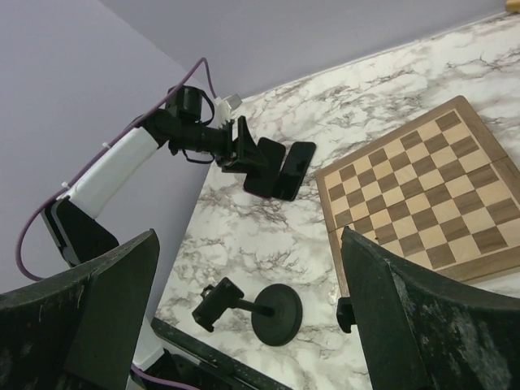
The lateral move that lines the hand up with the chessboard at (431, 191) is 26.6 cm to the right.
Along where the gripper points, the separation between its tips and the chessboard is 23.6 cm.
